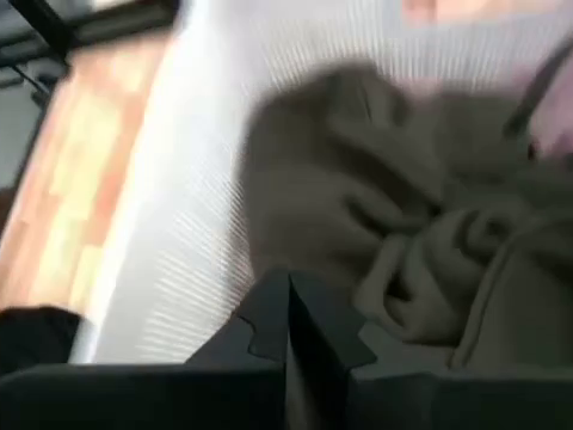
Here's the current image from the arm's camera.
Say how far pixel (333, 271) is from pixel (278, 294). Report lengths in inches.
5.1 inches
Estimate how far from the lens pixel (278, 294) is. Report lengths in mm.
85 millimetres
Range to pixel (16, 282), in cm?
43.7 centimetres
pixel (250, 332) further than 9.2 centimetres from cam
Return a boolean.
False
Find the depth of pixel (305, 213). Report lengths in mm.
216 millimetres
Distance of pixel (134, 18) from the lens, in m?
0.575 metres
